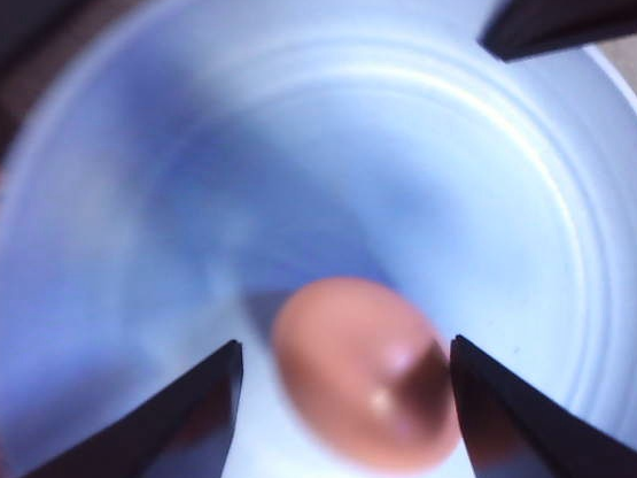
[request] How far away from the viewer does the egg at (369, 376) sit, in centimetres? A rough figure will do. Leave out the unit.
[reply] 12
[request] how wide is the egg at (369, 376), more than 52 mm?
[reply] no
